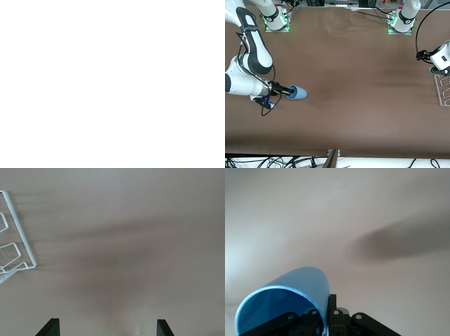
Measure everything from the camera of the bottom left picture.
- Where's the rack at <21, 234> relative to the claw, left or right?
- Left.
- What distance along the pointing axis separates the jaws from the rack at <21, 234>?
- 33 centimeters.
